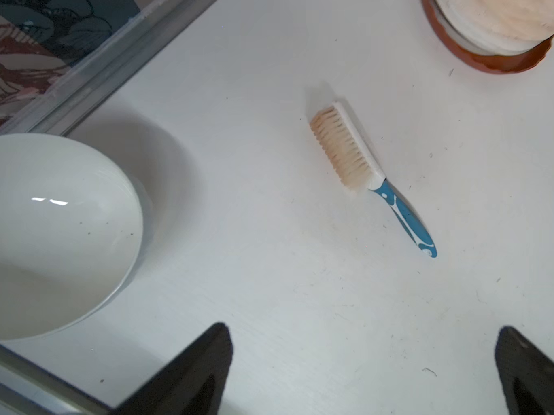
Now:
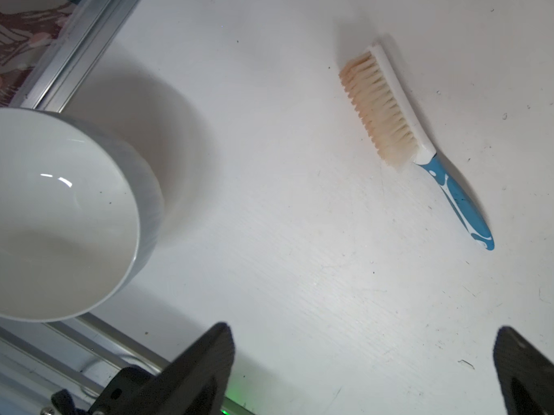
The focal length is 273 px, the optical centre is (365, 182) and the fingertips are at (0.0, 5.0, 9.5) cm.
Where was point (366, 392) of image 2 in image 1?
out of view
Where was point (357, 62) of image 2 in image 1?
[324, 112]
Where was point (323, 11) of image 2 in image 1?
[294, 80]
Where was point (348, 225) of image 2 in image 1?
[318, 245]
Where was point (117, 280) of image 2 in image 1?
[99, 301]
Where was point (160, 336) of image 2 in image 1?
[117, 383]
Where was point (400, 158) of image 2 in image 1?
[359, 182]
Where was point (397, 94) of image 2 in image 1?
[355, 135]
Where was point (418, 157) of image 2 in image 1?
[372, 182]
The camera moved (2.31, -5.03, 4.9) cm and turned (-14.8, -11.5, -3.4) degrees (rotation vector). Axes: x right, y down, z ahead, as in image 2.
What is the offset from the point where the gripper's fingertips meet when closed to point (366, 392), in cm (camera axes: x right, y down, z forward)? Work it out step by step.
Same point in image 1: out of view, so can't triangulate
Depth by eye ≈ 26.6 cm
Right of the camera ≈ 0.1 cm
Down from the camera ≈ 19.2 cm
From the fingertips = (right, down, depth) - fingertips = (0.1, 19.2, 26.6) - (0.0, 5.0, 9.5) = (0.1, 14.2, 17.1) cm
Between the fingers? no
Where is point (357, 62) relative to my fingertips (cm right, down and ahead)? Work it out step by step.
Same point in image 1: (324, 112)
Lens distortion: small
With the camera's turn undone = (324, 112) rotated by (14.8, 11.5, 3.4) degrees = (385, 29)
Parallax in y = 29 - 62 = -33 px
Pixels from centre = 29 - 182 = -153 px
Depth = (focal length * move down - pixels from centre * move ahead) / parallax = (273 * (-5.03) - (-153) * 4.9) / (-33) = (-1373.19 - (-749.7)) / (-33) = -623.49 / (-33) = 18.9 cm
Right of the camera ≈ -0.6 cm
Down from the camera ≈ -7.7 cm
From the fingertips = (right, down, depth) - fingertips = (-0.6, -7.7, 18.9) - (0.0, 5.0, 9.5) = (-0.6, -12.7, 9.4) cm
Between the fingers? no
